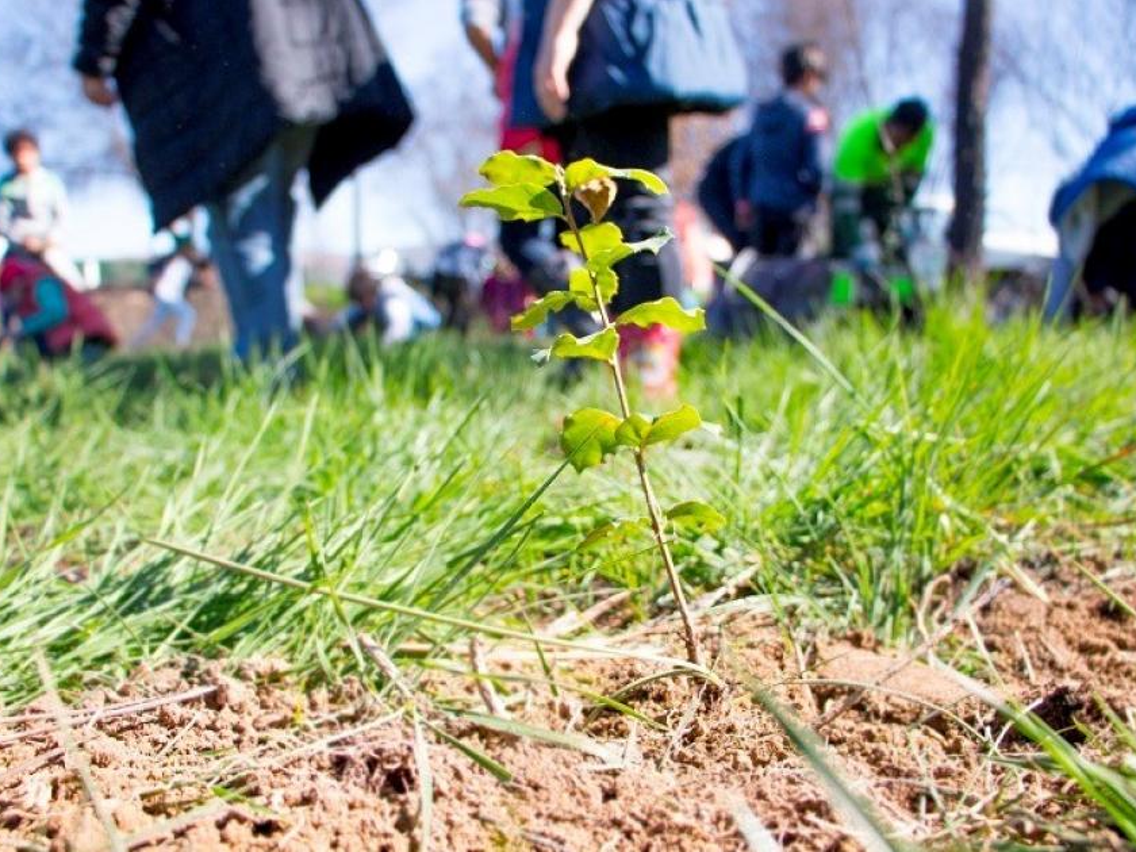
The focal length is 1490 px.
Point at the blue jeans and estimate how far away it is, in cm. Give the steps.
Position in the image: (263, 248)
Edge pixels: (254, 356), (279, 131)
Apparent size = sqrt((279 - 254)**2 + (356 - 131)**2) = 226 px
Real size ~ 64.7 cm
Depth = focal length * real size / apparent size = 1490 * 64.7 / 226 = 426.6 cm
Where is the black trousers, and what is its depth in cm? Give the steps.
Position in the image: (633, 196)
Edge pixels: (616, 108), (655, 299)
Apparent size = sqrt((655 - 616)**2 + (299 - 108)**2) = 195 px
Real size ~ 49.8 cm
Depth = focal length * real size / apparent size = 1490 * 49.8 / 195 = 380.5 cm
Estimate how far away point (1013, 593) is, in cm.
240.7
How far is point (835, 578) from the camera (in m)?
2.41
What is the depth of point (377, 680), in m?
2.20
